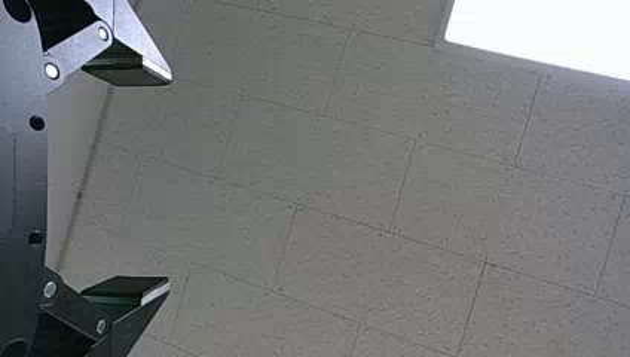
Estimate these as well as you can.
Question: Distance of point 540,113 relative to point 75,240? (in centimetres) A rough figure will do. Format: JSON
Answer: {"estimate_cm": 160}

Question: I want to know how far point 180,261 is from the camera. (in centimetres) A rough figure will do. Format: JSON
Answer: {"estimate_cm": 109}

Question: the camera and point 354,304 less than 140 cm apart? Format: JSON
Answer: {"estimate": true}

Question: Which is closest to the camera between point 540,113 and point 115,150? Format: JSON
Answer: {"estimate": "point 540,113"}

